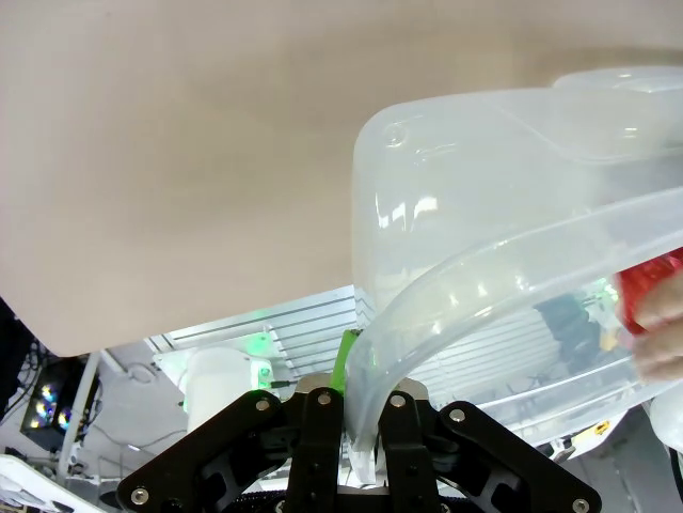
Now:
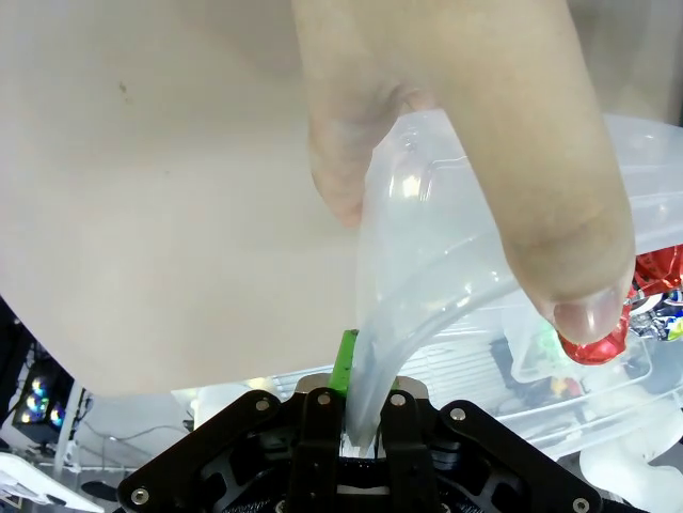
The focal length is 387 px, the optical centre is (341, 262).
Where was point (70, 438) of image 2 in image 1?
[76, 440]
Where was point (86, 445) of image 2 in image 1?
[104, 454]
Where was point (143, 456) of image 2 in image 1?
hidden
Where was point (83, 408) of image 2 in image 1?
[93, 411]
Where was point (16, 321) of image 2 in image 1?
[15, 317]
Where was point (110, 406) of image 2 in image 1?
[124, 410]
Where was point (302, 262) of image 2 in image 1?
[273, 116]
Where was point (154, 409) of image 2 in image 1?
[169, 412]
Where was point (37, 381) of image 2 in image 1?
[47, 386]
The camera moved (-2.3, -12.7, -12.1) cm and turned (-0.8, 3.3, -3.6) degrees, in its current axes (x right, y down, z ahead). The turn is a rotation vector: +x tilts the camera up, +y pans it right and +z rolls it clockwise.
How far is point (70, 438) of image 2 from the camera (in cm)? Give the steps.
Same point in image 1: (76, 440)
Lens distortion: too large to triangulate
Estimated depth: about 132.8 cm
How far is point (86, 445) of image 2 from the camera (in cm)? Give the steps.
Same point in image 1: (104, 454)
Lens distortion: too large to triangulate
Estimated depth: about 239.6 cm
